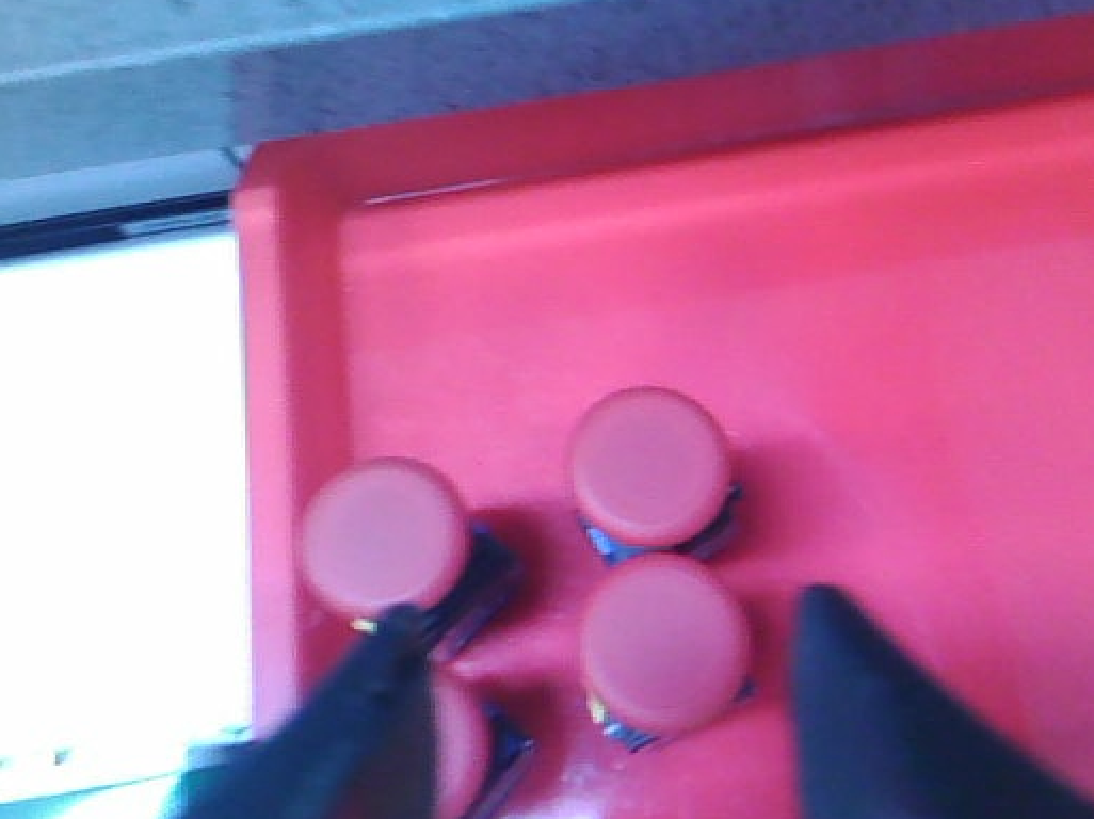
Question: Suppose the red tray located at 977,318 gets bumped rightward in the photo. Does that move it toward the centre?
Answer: no

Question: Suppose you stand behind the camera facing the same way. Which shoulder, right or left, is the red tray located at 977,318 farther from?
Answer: left

